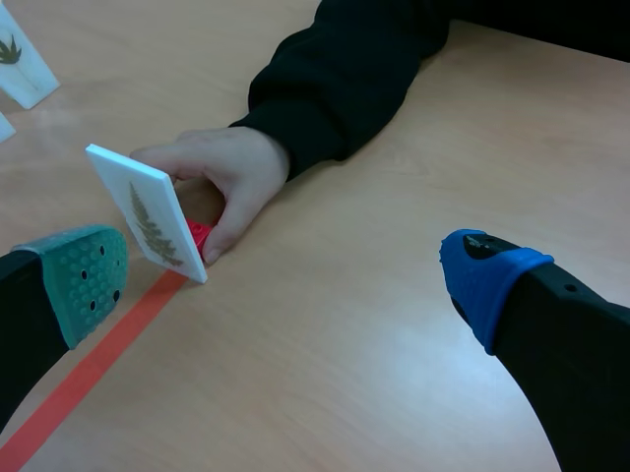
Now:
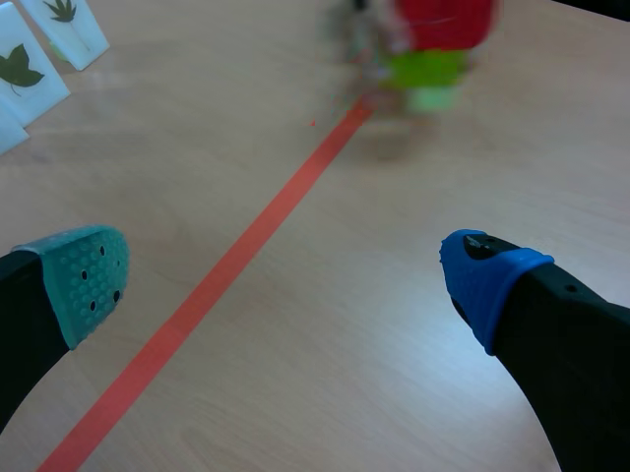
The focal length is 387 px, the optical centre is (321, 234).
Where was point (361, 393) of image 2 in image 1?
[275, 426]
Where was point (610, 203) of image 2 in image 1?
[539, 223]
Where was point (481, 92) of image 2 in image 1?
[418, 118]
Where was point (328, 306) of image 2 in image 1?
[249, 336]
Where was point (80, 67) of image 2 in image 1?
[28, 106]
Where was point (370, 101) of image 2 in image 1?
hidden
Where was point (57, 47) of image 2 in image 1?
[3, 88]
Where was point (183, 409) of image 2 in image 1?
[94, 448]
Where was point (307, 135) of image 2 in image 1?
hidden
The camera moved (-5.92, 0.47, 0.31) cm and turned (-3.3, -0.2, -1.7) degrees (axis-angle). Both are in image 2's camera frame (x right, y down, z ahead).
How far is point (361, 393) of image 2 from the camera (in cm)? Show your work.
Same point in image 1: (275, 426)
Lens distortion: small
Corrected for the turn = (275, 426) rotated by (3.3, 0.2, 1.7) degrees = (272, 398)
Parallax in x = 272 - 361 = -89 px
Pixels from centre = 272 - 321 = -49 px
Depth = (focal length × move right - pixels from centre × move ahead) / parallax = (387 × (-5.92) - (-49) × 0.31) / (-89) = (-2291.04 - (-15.19)) / (-89) = -2275.85 / (-89) = 25.6 cm
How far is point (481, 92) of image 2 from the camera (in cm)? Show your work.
Same point in image 1: (418, 118)
Lens distortion: small
Corrected for the turn = (418, 118) rotated by (3.3, 0.2, 1.7) degrees = (425, 96)
Parallax in x = 425 - 481 = -56 px
Pixels from centre = 425 - 321 = 104 px
Depth = (focal length × move right - pixels from centre × move ahead) / parallax = (387 × (-5.92) - 104 × 0.31) / (-56) = (-2291.04 - 32.24) / (-56) = -2323.28 / (-56) = 41.5 cm
